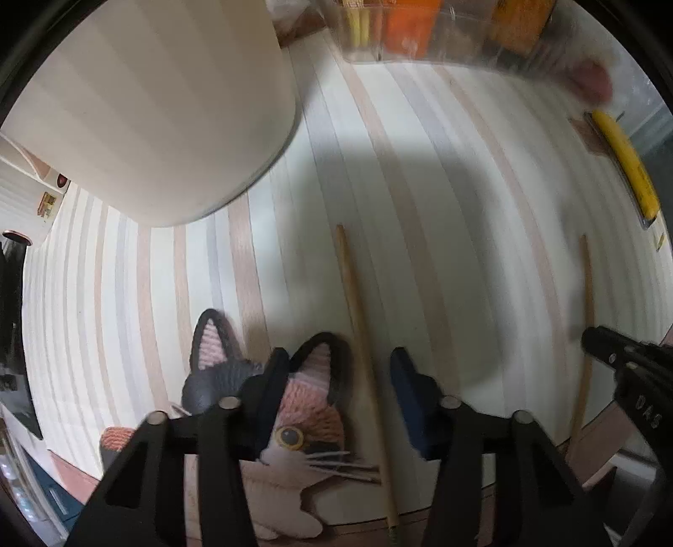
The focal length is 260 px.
Q1. Does the surface at (438,105) fall at a range of less than 280 millimetres from the camera?
A1. Yep

Q2. Judge whether the striped tablecloth at pixel (420,177) lies more than 50 millimetres away from the camera.
A2. Yep

Q3. Could you work out the distance between the surface at (519,170) and the striped tablecloth at pixel (420,177)? A rough figure will do.
A3. Roughly 74 millimetres in a straight line.

